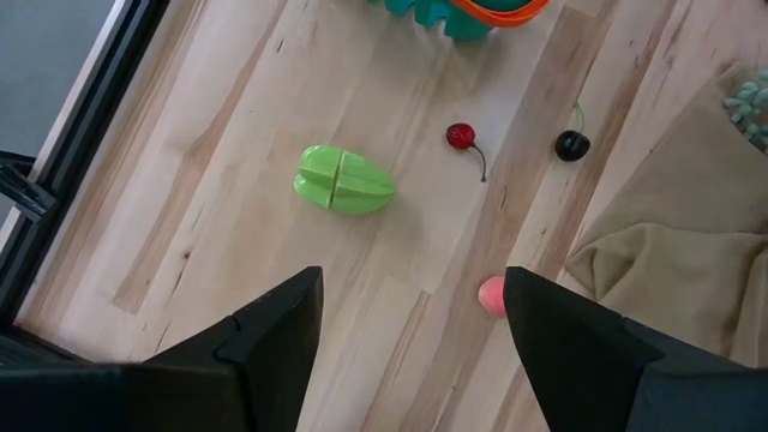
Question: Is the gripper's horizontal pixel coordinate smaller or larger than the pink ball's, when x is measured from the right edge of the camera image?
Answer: Larger

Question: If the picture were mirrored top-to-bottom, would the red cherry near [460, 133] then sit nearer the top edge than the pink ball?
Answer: No

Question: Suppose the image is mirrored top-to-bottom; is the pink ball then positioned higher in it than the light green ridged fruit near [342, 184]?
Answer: Yes

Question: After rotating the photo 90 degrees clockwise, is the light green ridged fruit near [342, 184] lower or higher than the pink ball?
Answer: Higher

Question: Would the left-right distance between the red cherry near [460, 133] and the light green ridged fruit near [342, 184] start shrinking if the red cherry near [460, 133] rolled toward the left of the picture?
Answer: Yes

